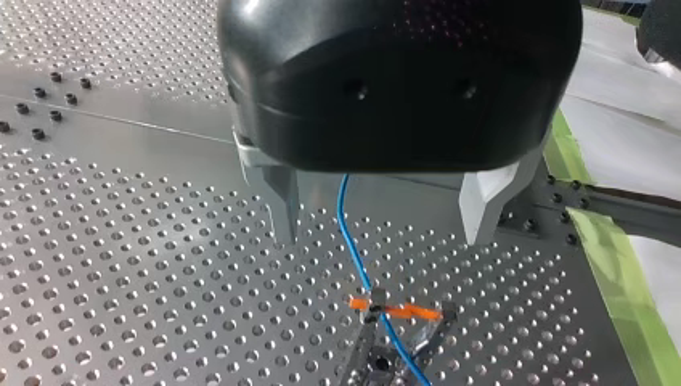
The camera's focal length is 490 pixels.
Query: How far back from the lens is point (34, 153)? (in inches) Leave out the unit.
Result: 16.4
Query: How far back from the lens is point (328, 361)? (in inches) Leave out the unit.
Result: 13.0
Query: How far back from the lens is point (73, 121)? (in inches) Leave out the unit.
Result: 17.9
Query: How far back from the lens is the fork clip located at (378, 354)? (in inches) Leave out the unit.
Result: 8.1
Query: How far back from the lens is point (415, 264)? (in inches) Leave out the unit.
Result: 16.1
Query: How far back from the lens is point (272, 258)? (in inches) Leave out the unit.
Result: 15.1
